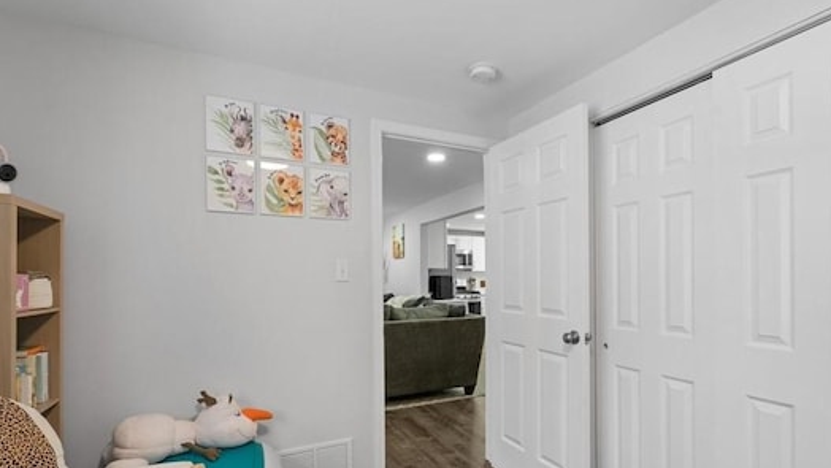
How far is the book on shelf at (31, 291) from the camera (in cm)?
157.0
